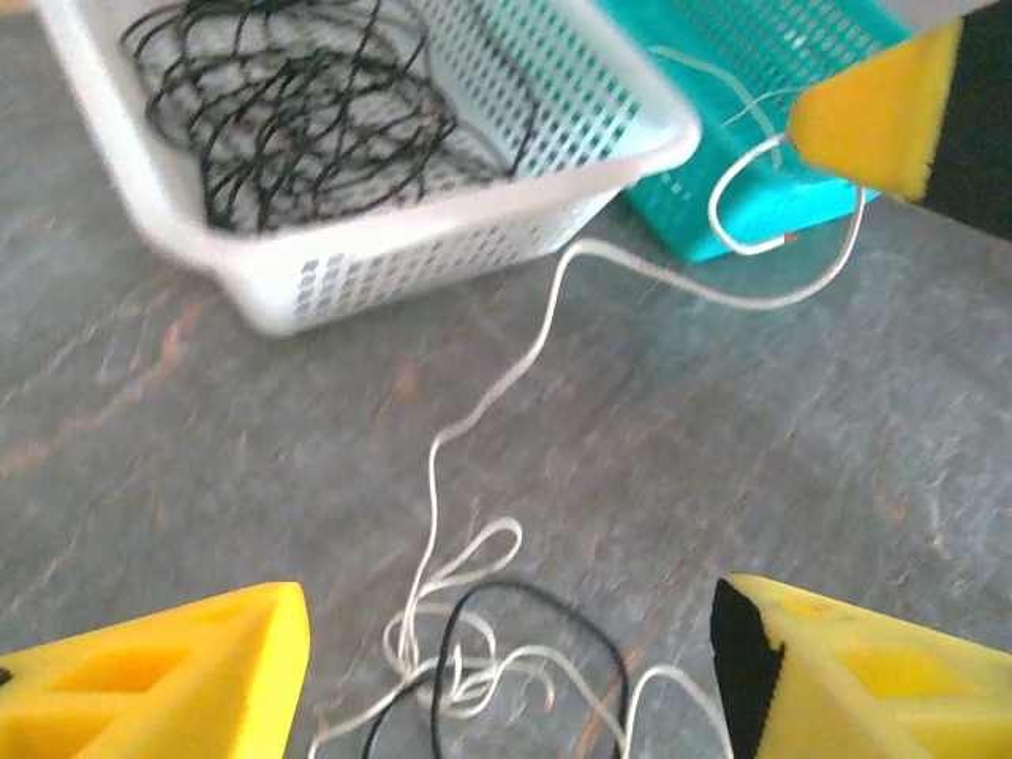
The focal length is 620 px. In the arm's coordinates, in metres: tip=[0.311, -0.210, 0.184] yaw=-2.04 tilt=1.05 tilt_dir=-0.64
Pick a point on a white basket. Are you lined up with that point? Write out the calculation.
White basket: at (617, 125)
Spot straight below the gripper: (384, 714)
Offset right in the image ~ 0.091 m
Offset up in the image ~ 0.285 m
Image right, in the arm's axes = (cos(yaw), sin(yaw)) = (cos(-2.04), sin(-2.04)) = (-0.452, -0.892)
Image up, in the arm's axes = (-sin(yaw), cos(yaw)) = (0.892, -0.452)
Move = offset right * image right + offset up * image up = 0.091 * (-0.452, -0.892) + 0.285 * (0.892, -0.452) = (0.213, -0.210) m
New position = tip + move = (0.311, -0.210) + (0.213, -0.210) = (0.524, -0.420) m
Distance to move = sqrt(0.213**2 + (-0.210)**2) = 0.299 m
Lined up (within 0.02 m)? 0.299 >= 0.02, so no
